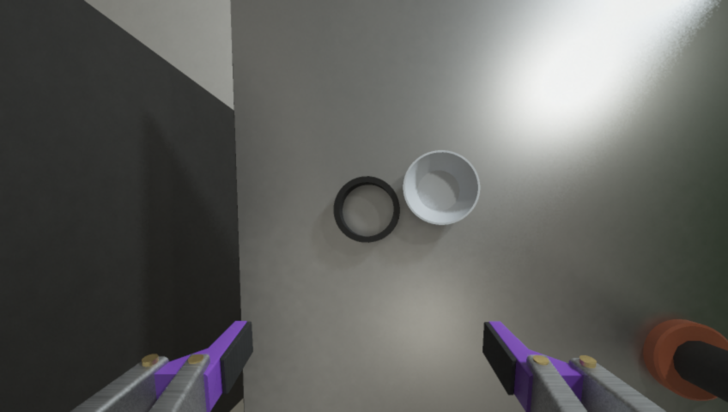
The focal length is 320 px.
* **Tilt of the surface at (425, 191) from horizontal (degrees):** 0°
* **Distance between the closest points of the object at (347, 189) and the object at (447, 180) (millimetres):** 12 millimeters
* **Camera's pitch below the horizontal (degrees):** 81°
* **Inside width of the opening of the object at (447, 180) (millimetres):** 95 millimeters
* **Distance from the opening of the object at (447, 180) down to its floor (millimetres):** 32 millimeters
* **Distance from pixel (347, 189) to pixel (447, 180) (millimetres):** 143 millimeters
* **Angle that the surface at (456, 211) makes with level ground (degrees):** 59°
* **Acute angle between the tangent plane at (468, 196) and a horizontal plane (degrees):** 59°
